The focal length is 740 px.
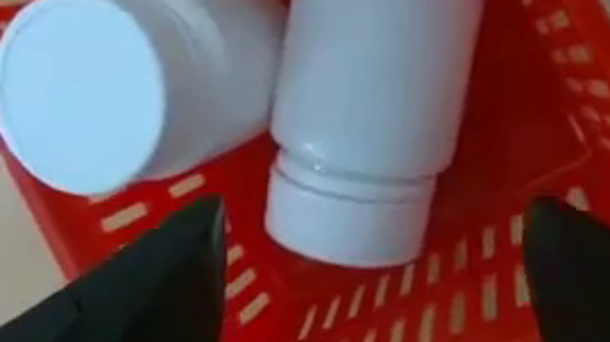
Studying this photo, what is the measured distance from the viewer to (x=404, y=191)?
149 mm

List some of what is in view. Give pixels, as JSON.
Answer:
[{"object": "red basket", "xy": [602, 139]}]

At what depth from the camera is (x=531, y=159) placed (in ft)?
0.577

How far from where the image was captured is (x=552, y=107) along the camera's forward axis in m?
0.173

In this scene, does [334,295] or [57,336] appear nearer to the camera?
[57,336]

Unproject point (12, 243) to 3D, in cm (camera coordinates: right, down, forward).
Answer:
(-9.9, 2.4, 25.1)

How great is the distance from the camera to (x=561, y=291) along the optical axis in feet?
0.309

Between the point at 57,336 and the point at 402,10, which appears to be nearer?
the point at 57,336

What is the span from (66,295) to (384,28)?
0.272ft

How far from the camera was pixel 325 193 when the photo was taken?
147 millimetres

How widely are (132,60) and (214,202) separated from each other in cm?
3.6

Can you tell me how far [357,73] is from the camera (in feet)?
0.455

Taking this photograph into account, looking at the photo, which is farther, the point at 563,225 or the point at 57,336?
the point at 563,225

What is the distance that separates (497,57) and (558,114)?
2.0 centimetres

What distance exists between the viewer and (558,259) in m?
0.094

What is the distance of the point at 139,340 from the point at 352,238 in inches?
3.25

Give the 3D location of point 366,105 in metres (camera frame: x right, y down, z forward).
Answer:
(0.012, -0.013, 0.140)

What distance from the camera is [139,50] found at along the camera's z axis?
126 millimetres
